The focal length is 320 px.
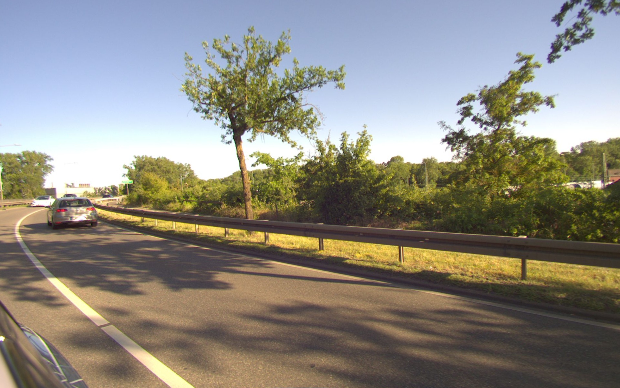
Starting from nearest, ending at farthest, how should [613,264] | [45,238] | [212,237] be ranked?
1. [613,264]
2. [212,237]
3. [45,238]

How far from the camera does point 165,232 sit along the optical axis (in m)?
12.1

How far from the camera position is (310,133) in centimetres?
1041

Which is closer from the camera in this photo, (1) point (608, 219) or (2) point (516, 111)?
(1) point (608, 219)

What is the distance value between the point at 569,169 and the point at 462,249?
12.2 metres

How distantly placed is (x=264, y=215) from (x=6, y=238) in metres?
10.0

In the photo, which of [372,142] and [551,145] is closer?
[372,142]

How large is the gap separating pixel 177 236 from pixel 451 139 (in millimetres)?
12521

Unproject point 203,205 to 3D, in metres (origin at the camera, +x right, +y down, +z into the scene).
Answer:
(-6.11, 0.72, 19.33)

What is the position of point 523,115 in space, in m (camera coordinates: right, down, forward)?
(9.79, -3.35, 14.41)

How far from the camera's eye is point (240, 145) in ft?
34.1

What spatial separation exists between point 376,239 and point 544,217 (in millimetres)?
4837

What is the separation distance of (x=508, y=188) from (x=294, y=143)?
27.7 ft

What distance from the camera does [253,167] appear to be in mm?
16674

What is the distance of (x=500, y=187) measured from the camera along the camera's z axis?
12.6 m

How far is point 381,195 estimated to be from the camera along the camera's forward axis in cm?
1174

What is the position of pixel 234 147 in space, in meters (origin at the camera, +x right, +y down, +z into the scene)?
(-2.27, -1.40, 10.35)

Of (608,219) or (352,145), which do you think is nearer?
(608,219)

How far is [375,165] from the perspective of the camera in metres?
11.5

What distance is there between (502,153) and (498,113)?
181 cm

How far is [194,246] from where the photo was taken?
9.91m

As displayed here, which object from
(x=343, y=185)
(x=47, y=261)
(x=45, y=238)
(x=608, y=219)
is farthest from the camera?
(x=45, y=238)

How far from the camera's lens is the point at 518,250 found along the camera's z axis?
15.1 feet
